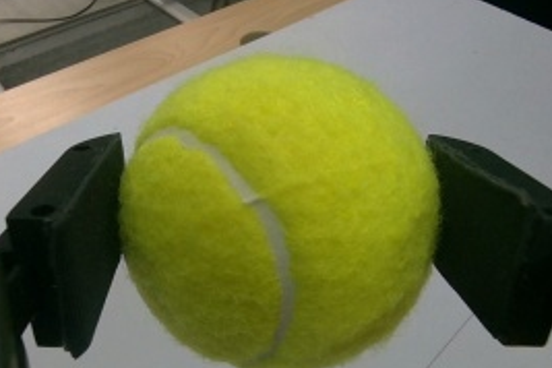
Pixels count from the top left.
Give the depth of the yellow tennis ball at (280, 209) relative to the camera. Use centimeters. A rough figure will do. 8 cm
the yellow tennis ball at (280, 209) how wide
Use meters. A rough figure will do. 0.07 m
